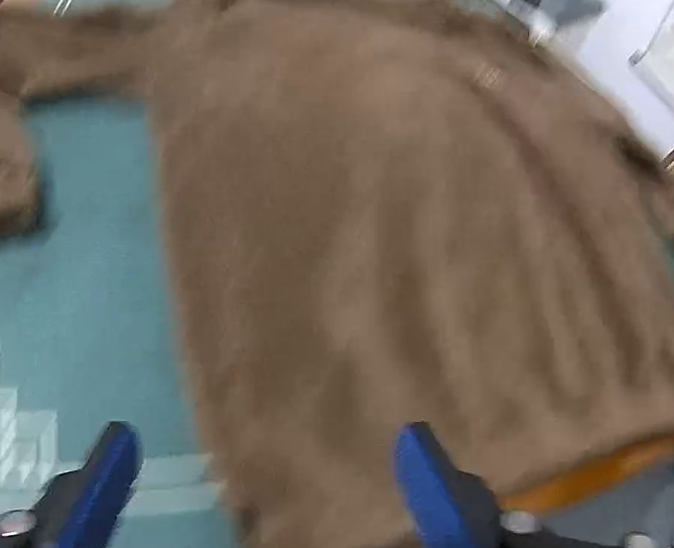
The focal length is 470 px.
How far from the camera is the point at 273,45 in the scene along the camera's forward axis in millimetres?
393

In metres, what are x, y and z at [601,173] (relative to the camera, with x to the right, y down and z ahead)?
(0.281, -0.109, 0.425)

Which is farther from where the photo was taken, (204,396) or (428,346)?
(428,346)

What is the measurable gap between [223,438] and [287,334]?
0.206ft

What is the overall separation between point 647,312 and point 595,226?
0.086 metres

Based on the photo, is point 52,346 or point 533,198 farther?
point 533,198

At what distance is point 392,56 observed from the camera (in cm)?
43.4

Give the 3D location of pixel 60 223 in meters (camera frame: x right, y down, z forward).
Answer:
(-0.169, -0.034, 0.248)

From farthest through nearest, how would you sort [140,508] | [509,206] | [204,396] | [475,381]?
1. [509,206]
2. [475,381]
3. [204,396]
4. [140,508]

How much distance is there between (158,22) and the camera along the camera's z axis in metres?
0.387

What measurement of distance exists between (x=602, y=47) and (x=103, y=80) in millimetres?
1840

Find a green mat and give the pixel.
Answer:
[50, 323]

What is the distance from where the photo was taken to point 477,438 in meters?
0.230

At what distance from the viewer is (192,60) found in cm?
34.6

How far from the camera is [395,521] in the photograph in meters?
0.192

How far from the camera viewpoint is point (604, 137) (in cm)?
47.5

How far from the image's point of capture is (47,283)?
224mm

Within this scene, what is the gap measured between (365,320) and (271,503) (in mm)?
108
